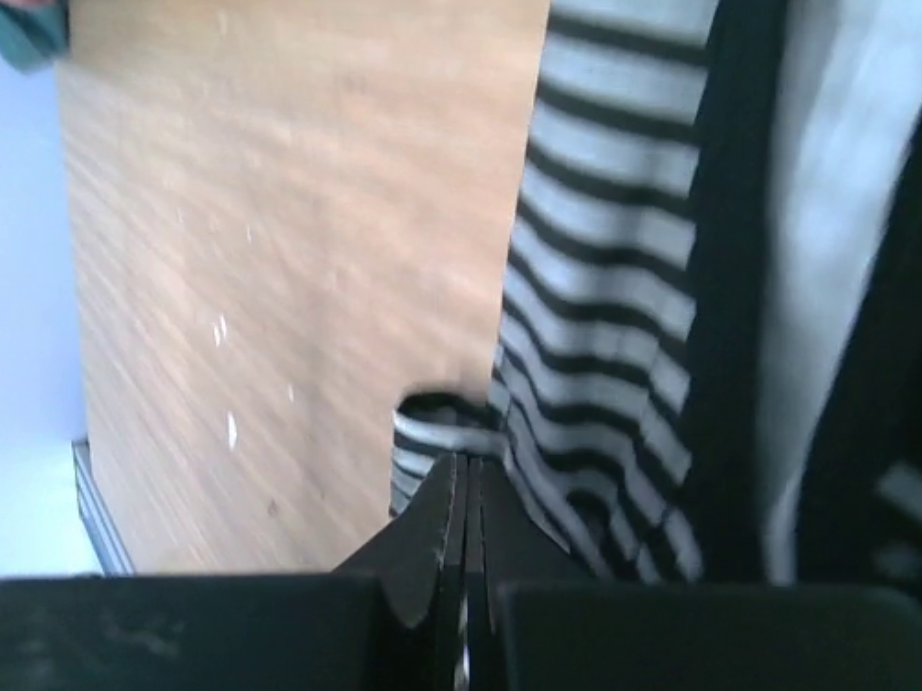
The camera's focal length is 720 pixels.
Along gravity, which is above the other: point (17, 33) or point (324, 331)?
It's point (17, 33).
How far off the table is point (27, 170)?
Its height is 18mm.
